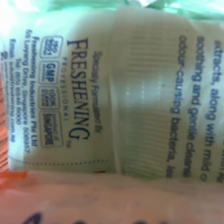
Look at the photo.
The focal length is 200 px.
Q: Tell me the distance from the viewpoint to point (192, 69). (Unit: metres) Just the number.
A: 0.117
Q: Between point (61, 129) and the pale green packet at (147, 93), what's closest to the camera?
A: pale green packet at (147, 93)
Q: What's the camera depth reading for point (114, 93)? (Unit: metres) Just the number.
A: 0.134
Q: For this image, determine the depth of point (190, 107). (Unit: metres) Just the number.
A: 0.116
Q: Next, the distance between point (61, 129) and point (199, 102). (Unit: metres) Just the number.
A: 0.094
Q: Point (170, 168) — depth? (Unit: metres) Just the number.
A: 0.122
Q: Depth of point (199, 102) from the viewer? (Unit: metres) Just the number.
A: 0.115
